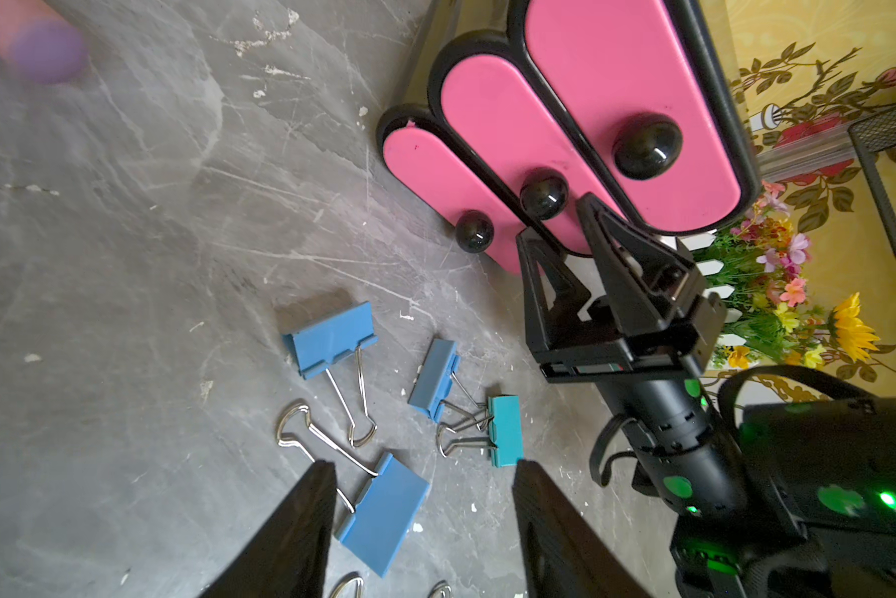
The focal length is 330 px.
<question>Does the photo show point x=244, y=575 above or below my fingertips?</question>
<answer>Point x=244, y=575 appears below the fingertips in the photo.</answer>
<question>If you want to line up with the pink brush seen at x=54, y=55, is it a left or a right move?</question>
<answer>To reach the pink brush seen at x=54, y=55, the hand has to go left.</answer>
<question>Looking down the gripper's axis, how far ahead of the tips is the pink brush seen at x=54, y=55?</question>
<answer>The forward offset of the pink brush seen at x=54, y=55 from the gripper's fingertips along the approach axis is 3.5 in.</answer>
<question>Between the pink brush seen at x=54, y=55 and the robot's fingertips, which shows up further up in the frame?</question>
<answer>In the frame, the pink brush seen at x=54, y=55 appears further up.</answer>
